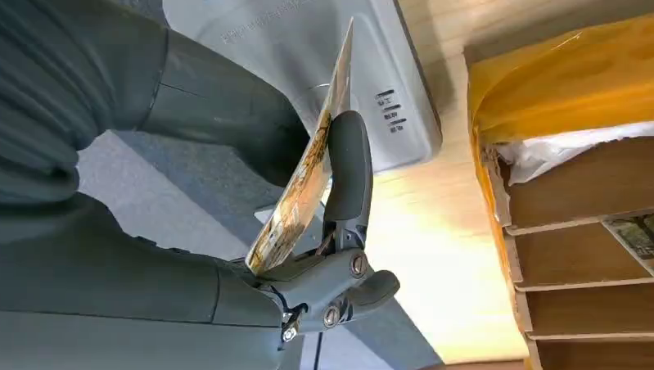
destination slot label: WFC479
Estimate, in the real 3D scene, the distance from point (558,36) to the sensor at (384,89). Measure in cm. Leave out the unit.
7.1
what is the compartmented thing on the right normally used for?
sorting and storing small items
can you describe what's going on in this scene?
a dark grey robotic gripper is holding a thin printed card over a light wooden table. behind it there's a grey plastic device with slots in it, and on the right is a wooden organizer with several compartments and some yellow-orange wrapping along its edge.
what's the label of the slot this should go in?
it should go in the slot labeled WFC479.
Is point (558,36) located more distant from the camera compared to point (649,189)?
Yes
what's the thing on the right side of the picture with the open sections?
a divided wooden box
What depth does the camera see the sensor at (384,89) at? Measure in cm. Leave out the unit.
15.4
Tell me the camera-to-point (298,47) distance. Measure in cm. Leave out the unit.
14.7
